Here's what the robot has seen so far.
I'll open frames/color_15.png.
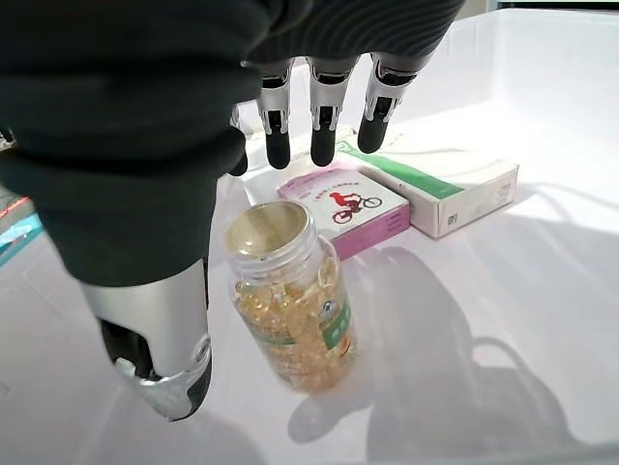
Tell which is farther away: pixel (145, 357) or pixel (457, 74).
pixel (457, 74)
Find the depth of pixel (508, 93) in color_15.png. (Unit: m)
roughly 0.362 metres
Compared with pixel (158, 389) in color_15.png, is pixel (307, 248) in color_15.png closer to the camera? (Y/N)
N
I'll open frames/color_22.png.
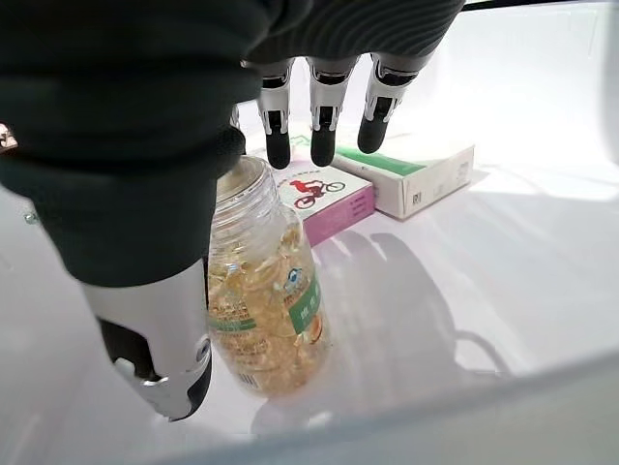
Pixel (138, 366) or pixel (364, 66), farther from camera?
pixel (364, 66)
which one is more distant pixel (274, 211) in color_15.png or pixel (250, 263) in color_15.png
pixel (274, 211) in color_15.png
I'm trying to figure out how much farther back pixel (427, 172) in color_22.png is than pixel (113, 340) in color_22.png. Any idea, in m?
roughly 0.139 metres
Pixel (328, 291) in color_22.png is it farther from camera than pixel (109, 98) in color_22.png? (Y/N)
Y
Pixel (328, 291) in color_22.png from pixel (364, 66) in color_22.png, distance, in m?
roughly 0.329 metres
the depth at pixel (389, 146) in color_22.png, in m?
roughly 0.252 metres
